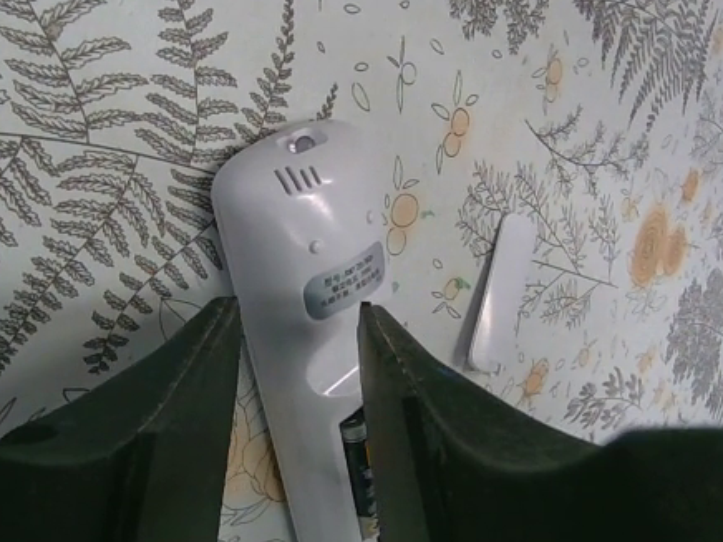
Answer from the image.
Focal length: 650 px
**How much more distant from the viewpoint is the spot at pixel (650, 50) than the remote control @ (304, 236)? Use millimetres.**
160 mm.

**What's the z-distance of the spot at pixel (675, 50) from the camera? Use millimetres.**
328 mm.

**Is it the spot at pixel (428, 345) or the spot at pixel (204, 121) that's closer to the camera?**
The spot at pixel (204, 121).

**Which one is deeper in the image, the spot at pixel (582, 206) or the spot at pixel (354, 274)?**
The spot at pixel (582, 206).

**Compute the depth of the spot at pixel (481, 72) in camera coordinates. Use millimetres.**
216 mm.

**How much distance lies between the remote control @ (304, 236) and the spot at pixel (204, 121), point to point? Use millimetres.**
35 mm.

